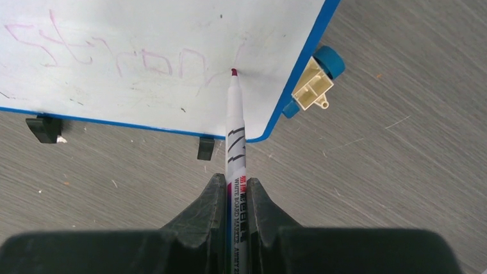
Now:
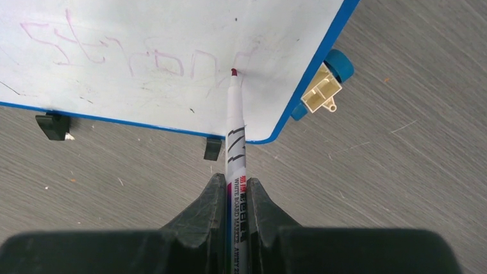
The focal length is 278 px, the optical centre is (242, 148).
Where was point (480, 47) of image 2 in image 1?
[471, 41]
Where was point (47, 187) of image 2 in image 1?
[40, 191]
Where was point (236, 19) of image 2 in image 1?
[221, 16]
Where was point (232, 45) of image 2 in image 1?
[219, 43]
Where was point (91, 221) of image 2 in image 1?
[86, 224]
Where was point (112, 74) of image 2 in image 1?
[101, 74]
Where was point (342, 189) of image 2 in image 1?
[337, 186]
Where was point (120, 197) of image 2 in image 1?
[115, 200]
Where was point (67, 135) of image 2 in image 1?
[59, 138]
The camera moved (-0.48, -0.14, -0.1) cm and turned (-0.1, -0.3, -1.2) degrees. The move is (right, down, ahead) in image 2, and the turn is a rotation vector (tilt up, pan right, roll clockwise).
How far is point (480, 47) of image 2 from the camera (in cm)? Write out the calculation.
In image 1: (471, 41)
Lens distortion: small
With the camera's turn undone = (471, 41) rotated by (0.1, 0.3, 1.2) degrees = (476, 45)
Disparity in x = 476 - 480 = -4 px, too small to triangulate
Depth: about 26.2 cm
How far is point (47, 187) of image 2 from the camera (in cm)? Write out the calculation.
In image 1: (40, 191)
Lens distortion: small
With the camera's turn undone = (40, 191) rotated by (0.1, 0.3, 1.2) degrees = (41, 186)
Disparity in x = 41 - 47 = -6 px, too small to triangulate
Depth: about 28.3 cm
